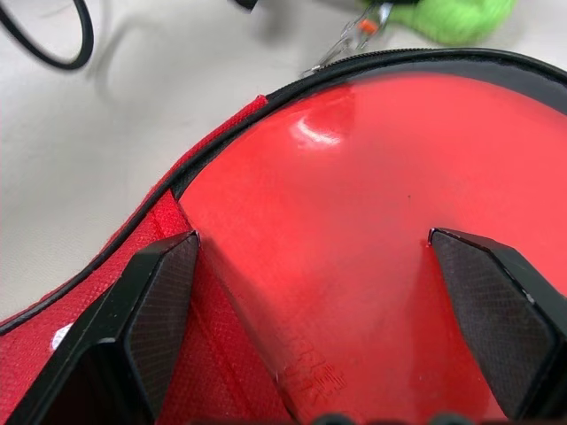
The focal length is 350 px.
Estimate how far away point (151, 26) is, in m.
0.16
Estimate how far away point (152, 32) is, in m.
0.16
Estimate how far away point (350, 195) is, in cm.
11.2
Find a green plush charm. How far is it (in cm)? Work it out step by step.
Position in the image: (454, 22)
Endpoints: (398, 22), (501, 22)
Size in the image = 501 - 398 = 103 px
True size ≈ 4.3 cm
Depth = focal length * true size / size in the image = 350 * 4.3 / 103 = 14.6 cm
